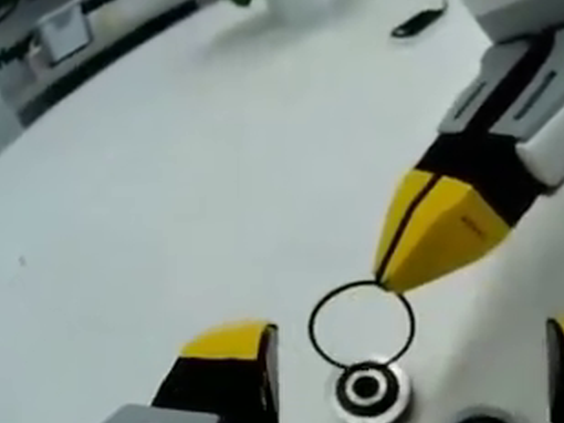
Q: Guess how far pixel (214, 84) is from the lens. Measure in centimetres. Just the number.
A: 57.2
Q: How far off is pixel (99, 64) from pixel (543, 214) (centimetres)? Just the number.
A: 267.2
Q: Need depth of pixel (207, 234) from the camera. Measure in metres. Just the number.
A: 0.326
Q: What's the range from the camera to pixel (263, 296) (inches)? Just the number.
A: 10.3
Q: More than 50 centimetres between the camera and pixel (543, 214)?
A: No.
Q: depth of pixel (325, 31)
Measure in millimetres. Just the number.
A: 610
